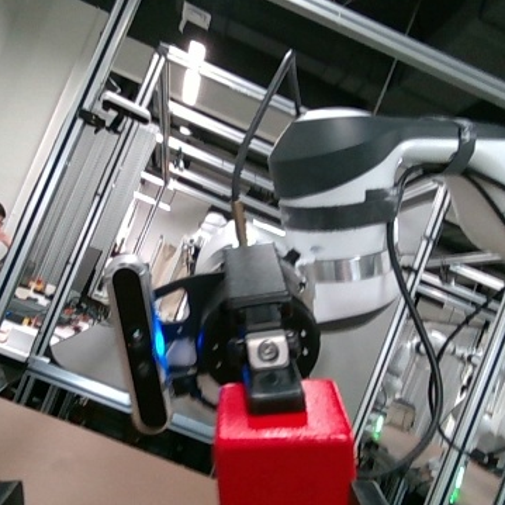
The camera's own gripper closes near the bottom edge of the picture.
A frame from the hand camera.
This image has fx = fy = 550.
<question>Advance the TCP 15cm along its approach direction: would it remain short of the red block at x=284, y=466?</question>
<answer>No.</answer>
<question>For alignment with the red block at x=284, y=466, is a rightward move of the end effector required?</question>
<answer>Yes.</answer>
